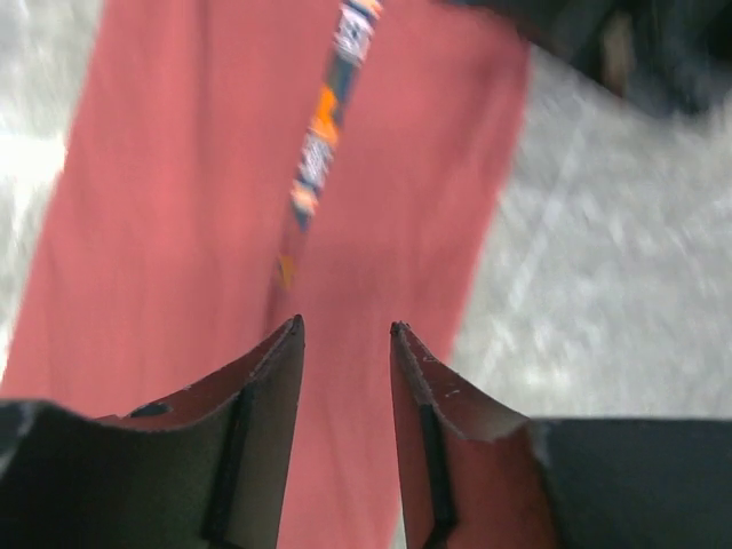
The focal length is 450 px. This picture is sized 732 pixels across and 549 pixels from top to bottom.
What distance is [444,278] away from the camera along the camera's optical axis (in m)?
0.304

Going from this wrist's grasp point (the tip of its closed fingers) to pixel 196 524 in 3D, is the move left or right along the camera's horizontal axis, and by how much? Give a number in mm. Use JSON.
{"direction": "left", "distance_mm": 18}

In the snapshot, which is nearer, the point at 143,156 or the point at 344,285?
the point at 143,156

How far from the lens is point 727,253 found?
0.426 m

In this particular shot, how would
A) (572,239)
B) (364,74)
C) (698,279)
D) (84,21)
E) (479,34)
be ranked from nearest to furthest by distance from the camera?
(84,21) → (364,74) → (479,34) → (572,239) → (698,279)

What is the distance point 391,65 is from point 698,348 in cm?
39.4

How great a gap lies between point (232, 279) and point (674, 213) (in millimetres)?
378

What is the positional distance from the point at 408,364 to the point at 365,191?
0.186 m

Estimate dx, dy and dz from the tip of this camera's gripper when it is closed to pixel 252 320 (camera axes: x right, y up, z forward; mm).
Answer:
(-59, -7, 108)

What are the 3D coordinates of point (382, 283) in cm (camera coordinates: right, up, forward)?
(1.2, -0.4, 28.6)

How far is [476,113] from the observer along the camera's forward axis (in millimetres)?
297

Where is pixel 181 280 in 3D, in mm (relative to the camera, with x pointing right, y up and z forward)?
(-99, -2, 240)

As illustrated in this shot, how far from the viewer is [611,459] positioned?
0.031 m

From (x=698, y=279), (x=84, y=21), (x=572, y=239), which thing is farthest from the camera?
(x=698, y=279)

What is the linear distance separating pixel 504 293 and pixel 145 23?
275mm

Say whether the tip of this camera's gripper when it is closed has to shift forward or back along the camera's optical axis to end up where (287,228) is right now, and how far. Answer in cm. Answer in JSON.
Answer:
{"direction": "forward", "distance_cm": 10.9}

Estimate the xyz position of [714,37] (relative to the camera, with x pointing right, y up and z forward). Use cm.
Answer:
(11.0, 7.5, 13.9)

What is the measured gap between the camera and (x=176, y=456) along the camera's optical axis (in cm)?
5.0

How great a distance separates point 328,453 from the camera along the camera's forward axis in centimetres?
28.8

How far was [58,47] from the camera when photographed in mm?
210

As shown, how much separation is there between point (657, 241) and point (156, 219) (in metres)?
0.394

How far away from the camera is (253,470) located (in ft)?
0.269

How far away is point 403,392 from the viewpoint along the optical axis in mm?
96

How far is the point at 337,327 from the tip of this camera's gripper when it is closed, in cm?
13.1

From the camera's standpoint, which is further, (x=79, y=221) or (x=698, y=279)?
(x=698, y=279)

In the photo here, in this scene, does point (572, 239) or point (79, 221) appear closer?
point (79, 221)

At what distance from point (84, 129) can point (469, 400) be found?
0.226 m
